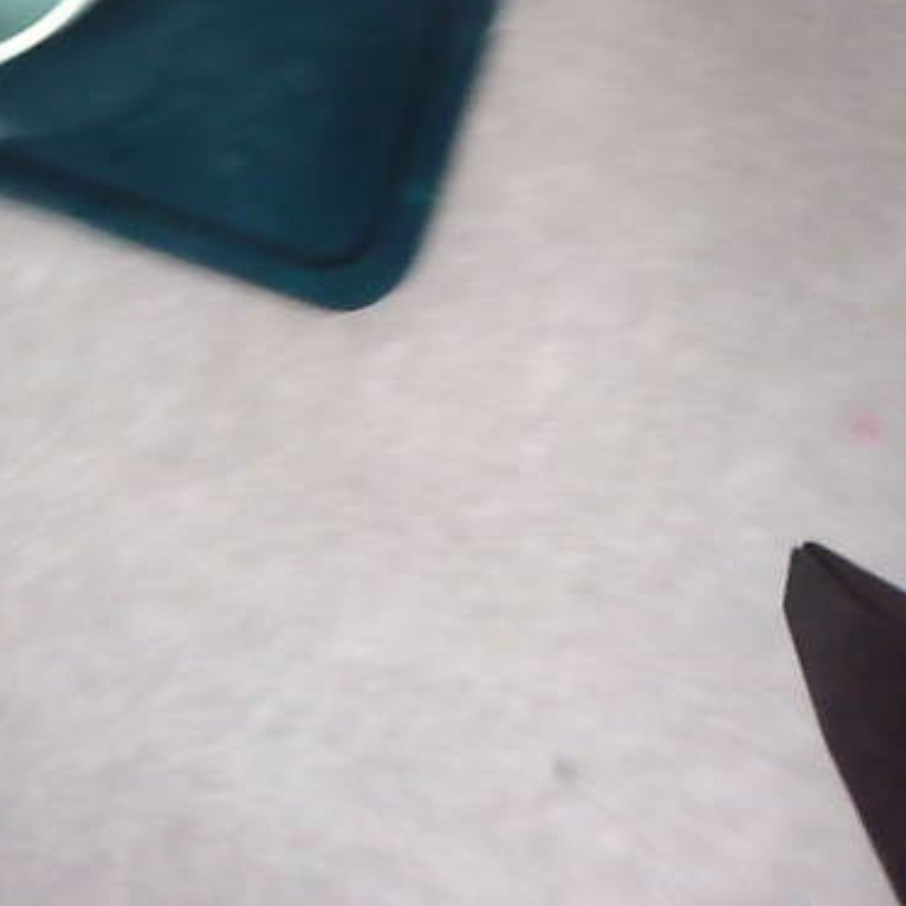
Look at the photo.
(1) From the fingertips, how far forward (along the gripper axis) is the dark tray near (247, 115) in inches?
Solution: approximately 7 inches
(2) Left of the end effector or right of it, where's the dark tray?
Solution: left
